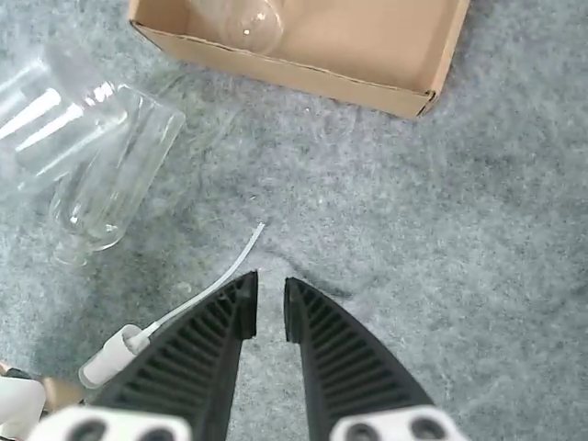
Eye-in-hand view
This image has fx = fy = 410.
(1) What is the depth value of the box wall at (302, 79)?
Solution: Roughly 21.7 cm.
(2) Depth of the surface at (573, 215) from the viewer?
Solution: Roughly 23.6 cm.
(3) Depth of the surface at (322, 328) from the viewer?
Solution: Roughly 10.8 cm.
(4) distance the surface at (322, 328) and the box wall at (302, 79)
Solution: Roughly 14.9 cm.
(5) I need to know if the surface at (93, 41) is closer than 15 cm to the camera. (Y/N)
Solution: N.
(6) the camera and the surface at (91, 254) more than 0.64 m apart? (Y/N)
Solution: N.
